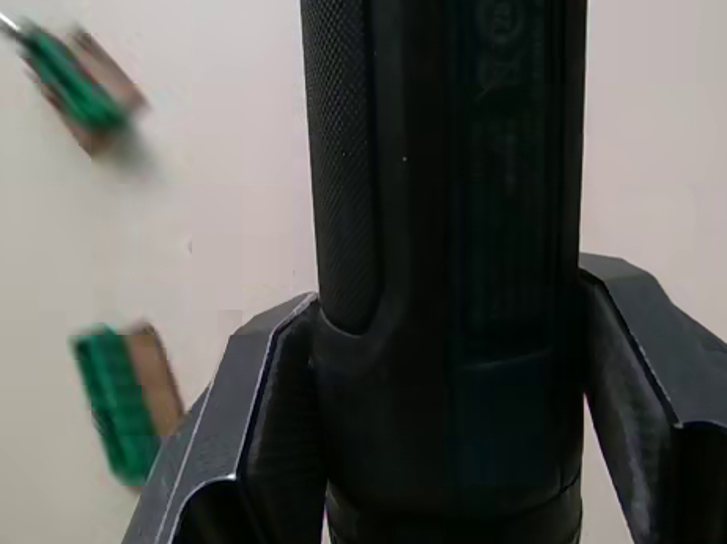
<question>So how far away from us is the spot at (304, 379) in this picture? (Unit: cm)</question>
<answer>8.0 centimetres</answer>
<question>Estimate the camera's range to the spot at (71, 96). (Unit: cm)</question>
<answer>22.0 centimetres</answer>
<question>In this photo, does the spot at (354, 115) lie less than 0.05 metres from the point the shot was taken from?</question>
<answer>no</answer>
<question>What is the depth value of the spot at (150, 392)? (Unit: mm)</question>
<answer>203 millimetres</answer>
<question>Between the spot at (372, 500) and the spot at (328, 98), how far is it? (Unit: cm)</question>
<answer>5.1 centimetres</answer>
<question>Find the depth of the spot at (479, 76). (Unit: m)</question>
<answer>0.063 metres</answer>
